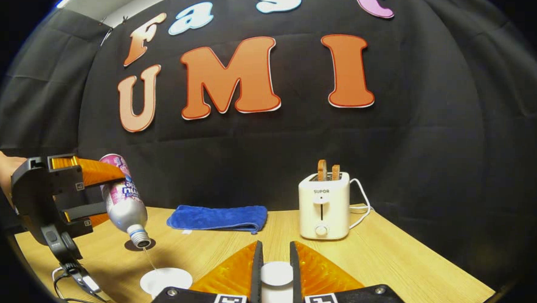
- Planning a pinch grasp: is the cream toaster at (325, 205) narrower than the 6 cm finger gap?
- No.
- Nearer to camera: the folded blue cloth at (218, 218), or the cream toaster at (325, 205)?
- The cream toaster.
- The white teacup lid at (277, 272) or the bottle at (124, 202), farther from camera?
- The bottle.
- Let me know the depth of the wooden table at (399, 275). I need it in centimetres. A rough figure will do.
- 22 cm.
